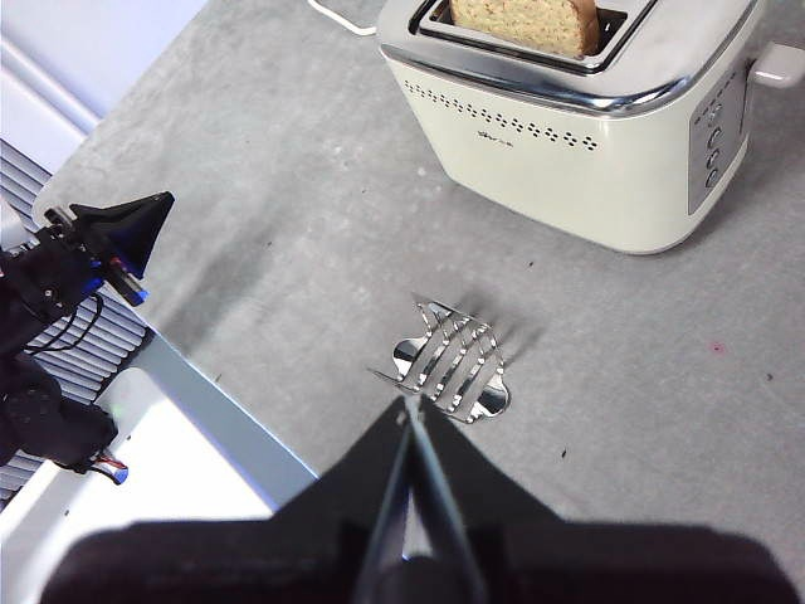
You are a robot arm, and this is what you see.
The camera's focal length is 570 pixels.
> Should the TCP slide left or right to align with the bread?
Right.
> Which way in the onboard image, up or down, gets the tool pointing at the toaster?
Up.
> Does the TCP fall short of the toaster after 18 inches along its heading?
No.
> How far left/right must the TCP travel to sit in line with the toaster, in inches?
4.7 inches to the right.
> How far in front of the tool tip does the bread sit along the gripper's pointing direction, ignoring sideways offset, in inches?
About 11.2 inches.
> Vertically, in the gripper's view, how far is the bread from the jaws' center line, in inches?
4.0 inches up.
